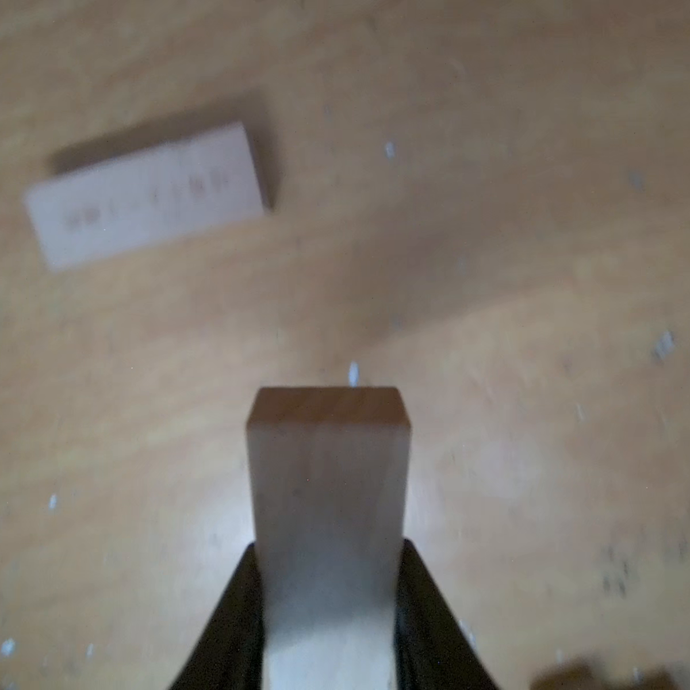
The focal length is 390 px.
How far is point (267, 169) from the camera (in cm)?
12.6
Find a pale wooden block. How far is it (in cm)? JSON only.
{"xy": [183, 188], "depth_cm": 11.8}
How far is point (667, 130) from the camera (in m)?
0.119
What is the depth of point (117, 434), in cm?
15.2
